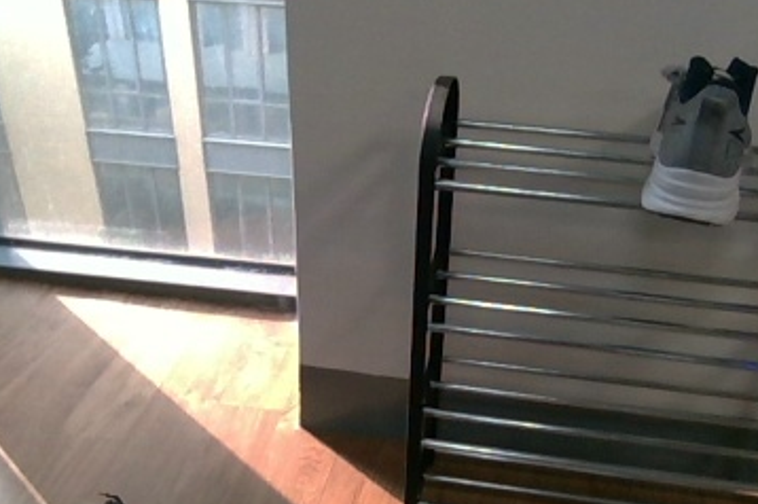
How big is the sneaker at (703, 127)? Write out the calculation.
True size ≈ 12.4 cm
Edges: (687, 217), (715, 69)
Apparent size = √((715 − 687)² + (217 − 69)²) = 151 px
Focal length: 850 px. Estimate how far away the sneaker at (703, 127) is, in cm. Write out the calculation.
Depth = focal length × true size ÷ apparent size = 850 × 12.4 ÷ 151 = 69.8 cm
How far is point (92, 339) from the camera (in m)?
1.423
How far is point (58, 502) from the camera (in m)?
1.105
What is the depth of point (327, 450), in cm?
116.5
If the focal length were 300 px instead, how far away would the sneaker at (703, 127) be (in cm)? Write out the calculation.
Depth = focal length × true size ÷ apparent size = 300 × 12.4 ÷ 151 = 24.6 cm
